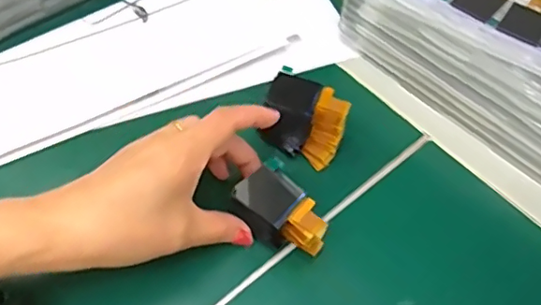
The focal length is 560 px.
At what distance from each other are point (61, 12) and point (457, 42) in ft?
0.99

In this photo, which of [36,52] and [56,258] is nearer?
[56,258]

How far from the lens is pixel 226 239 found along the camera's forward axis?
1.069ft

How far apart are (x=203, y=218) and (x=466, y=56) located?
202 mm

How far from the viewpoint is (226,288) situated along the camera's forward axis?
12.80 inches

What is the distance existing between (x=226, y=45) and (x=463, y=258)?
0.828ft

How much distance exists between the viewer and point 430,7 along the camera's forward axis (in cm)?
37.6

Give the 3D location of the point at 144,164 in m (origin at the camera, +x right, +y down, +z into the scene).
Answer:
(-0.066, 0.006, 0.291)

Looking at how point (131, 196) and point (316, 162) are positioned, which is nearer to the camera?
point (131, 196)

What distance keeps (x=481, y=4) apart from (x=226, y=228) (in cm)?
22.8

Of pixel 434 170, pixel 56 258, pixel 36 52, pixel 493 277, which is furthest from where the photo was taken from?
pixel 36 52

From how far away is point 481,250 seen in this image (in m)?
0.35

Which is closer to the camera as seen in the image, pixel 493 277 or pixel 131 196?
pixel 131 196

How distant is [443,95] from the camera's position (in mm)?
404

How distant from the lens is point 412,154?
0.39 metres

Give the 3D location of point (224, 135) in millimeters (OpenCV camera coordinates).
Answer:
(-26, -10, 312)

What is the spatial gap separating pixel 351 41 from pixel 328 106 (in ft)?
0.35

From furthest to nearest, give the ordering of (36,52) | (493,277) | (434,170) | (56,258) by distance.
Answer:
1. (36,52)
2. (434,170)
3. (493,277)
4. (56,258)

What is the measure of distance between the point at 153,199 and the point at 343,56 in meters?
0.22

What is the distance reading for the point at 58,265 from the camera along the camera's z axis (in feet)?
0.89

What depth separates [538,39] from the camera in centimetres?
35.5

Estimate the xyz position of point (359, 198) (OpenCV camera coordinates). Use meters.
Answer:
(0.058, 0.030, 0.365)

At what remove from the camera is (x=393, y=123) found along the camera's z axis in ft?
1.32
